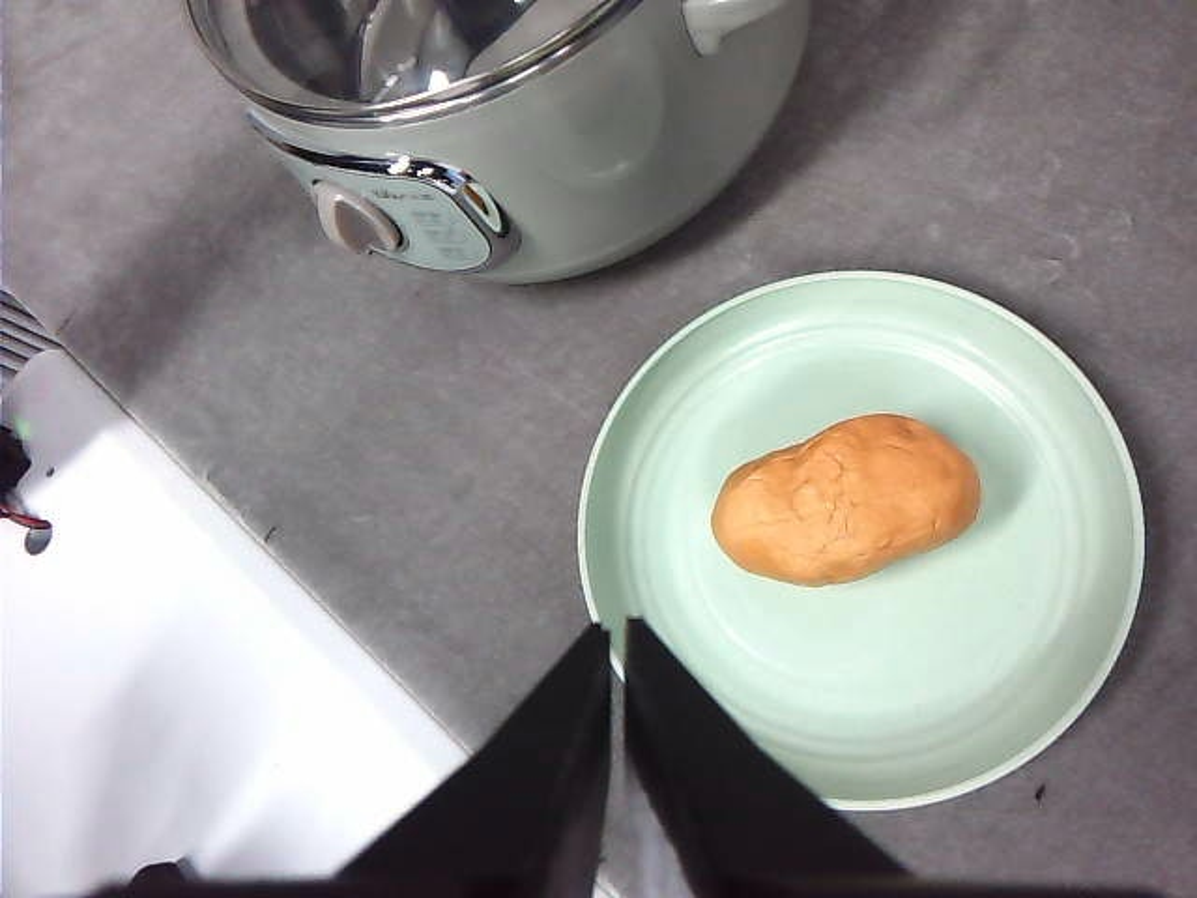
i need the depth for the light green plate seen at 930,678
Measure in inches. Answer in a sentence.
The estimated depth of the light green plate seen at 930,678 from the camera is 12.0 inches.
